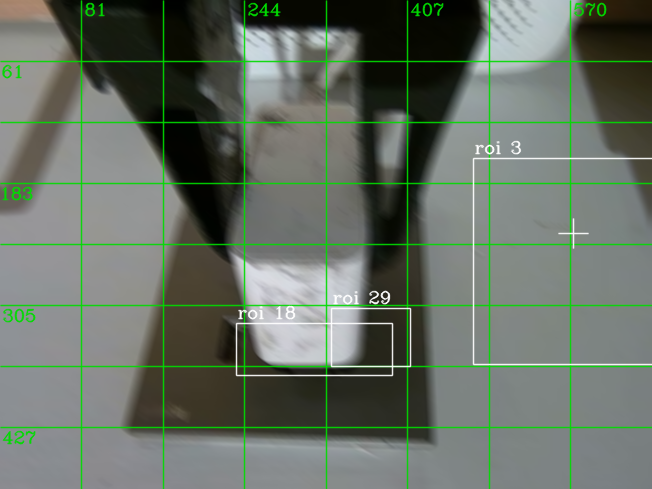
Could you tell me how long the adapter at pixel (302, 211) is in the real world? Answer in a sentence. The actual length of the adapter at pixel (302, 211) is close to 7.0 centimetres.
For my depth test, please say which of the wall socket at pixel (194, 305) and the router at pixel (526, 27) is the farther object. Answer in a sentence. In this photo, of the wall socket at pixel (194, 305) and the router at pixel (526, 27), the more distant one is the router.
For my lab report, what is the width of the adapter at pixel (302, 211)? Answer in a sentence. A grasp on the adapter at pixel (302, 211) requires a jaw opening of about 3.0 centimetres.
